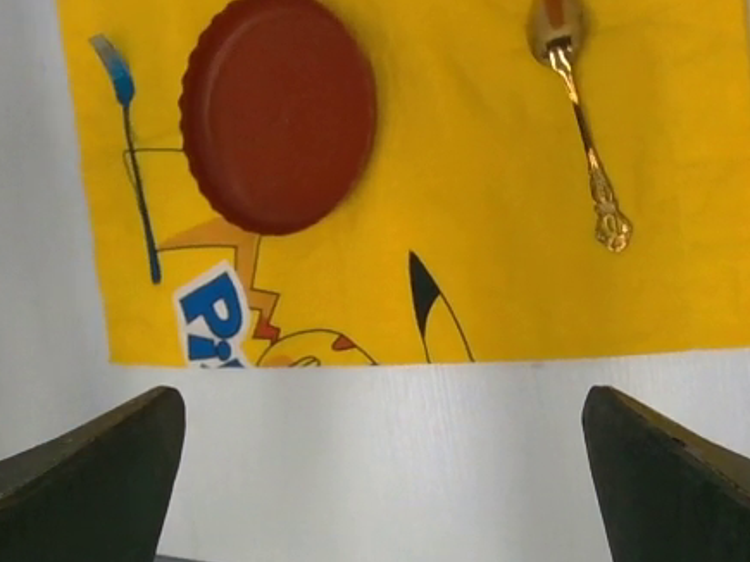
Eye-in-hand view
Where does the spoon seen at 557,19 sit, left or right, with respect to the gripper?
right
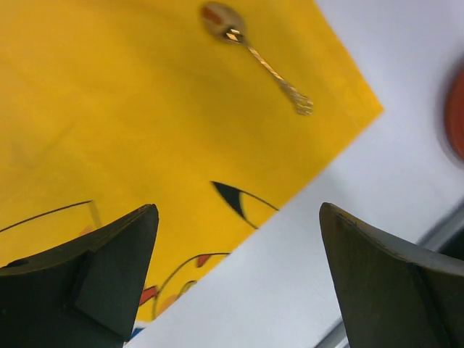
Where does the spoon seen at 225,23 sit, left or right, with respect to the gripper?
left
